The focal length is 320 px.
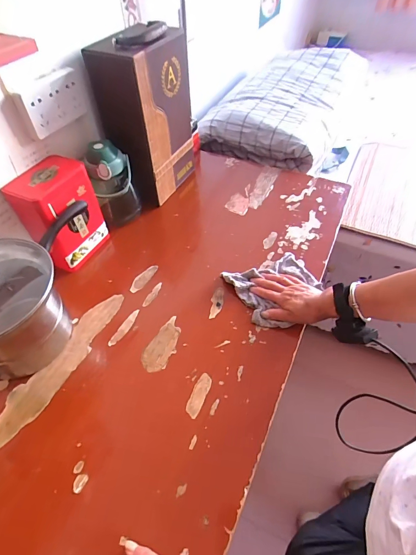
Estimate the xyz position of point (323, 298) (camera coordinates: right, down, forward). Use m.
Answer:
(0.202, 0.037, 0.568)

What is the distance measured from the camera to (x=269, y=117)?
3.213 ft

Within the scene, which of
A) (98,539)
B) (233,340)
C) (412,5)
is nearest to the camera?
(98,539)

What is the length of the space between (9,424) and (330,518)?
709 mm

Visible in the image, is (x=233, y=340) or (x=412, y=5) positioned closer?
(x=233, y=340)

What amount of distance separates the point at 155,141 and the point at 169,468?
65.1 centimetres

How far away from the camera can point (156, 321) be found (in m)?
0.642

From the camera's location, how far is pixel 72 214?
644 millimetres

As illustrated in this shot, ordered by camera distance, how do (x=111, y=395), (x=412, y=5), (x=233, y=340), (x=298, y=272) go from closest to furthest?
1. (x=111, y=395)
2. (x=233, y=340)
3. (x=298, y=272)
4. (x=412, y=5)

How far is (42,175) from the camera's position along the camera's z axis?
617 millimetres

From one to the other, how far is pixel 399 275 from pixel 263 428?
11.95 inches

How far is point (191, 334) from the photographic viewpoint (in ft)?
2.042

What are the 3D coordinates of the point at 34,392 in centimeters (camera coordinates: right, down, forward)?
(-29.7, 19.6, 55.6)

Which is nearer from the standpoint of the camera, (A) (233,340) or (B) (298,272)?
(A) (233,340)

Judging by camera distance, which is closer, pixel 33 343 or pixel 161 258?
pixel 33 343

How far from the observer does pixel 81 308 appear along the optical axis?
827 mm

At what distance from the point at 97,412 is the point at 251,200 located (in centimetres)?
61.2

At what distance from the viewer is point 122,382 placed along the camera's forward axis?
56.0cm

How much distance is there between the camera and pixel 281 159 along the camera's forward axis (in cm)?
99.6

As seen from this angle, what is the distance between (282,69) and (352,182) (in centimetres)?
46.3

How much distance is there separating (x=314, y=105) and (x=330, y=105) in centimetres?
5.3

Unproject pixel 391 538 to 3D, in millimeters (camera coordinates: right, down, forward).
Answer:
(196, 279, 347)

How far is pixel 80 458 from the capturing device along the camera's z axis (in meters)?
0.491
